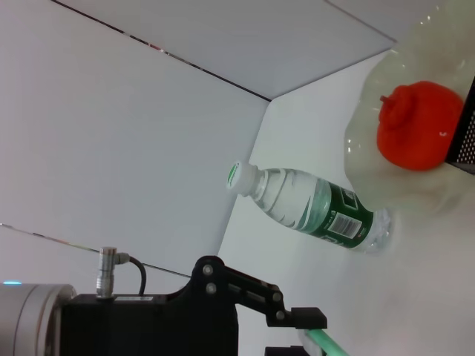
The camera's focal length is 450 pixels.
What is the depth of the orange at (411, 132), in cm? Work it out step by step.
Actual span ~ 8.6 cm
Edges: (400, 167), (429, 81)
Span in pixels = sqrt((429 - 400)**2 + (167 - 81)**2) = 91 px
Depth = focal length * actual span / span in pixels = 450 * 8.6 / 91 = 42.5 cm
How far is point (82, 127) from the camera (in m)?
0.834
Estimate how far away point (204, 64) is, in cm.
88.3
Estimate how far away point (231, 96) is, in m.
0.934
